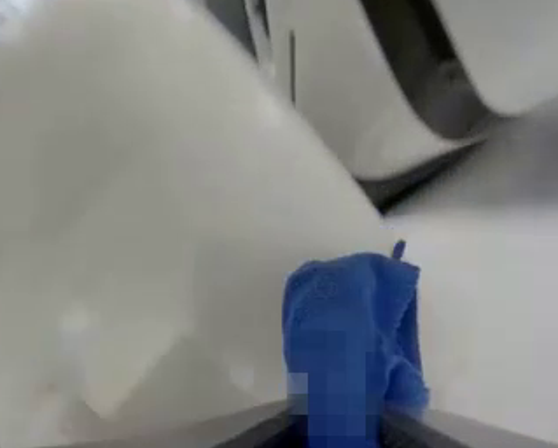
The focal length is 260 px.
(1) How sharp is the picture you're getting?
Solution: It's rather soft and blurry, with a blocky pixelated patch near the bottom.
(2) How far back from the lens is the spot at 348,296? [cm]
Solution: 9.9 cm or so.
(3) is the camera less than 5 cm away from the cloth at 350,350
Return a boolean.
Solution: False
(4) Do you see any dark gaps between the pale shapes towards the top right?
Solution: Yes, there are.
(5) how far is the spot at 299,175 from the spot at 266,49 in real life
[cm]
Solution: I get 36.7 cm.
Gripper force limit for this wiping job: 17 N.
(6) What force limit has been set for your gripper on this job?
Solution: The gripper force limit is 17 N.
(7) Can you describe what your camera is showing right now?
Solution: A folded blue cloth is at the bottom of the view, in front of smooth, pale, curved surfaces with dark gaps between some of them at the top right.
